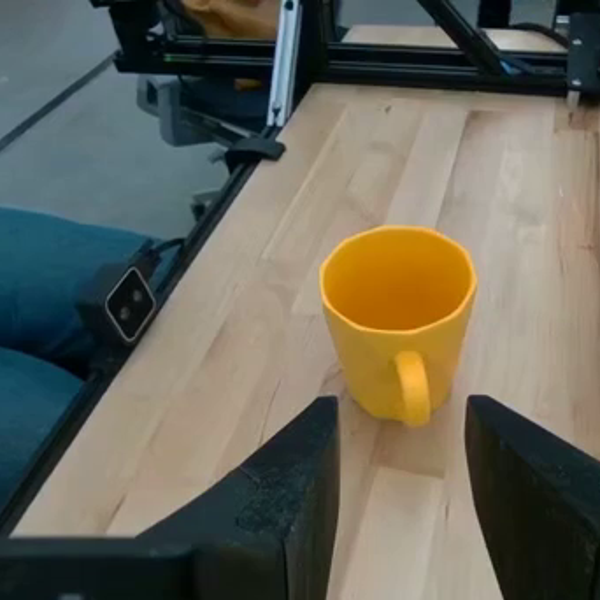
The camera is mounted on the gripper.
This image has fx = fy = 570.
Operator: If the jaws kept going straight ahead, would they pass within 3 centimetres of the handle @ 407,360? (yes/no)
Robot: No
Operator: How distant is the yellow mug @ 397,271 from the gripper fingertips?
Robot: Roughly 25.9 centimetres.
Operator: Along the tool's pointing axis, how far past the tip is the handle @ 407,360?
Robot: 17.8 centimetres forward.
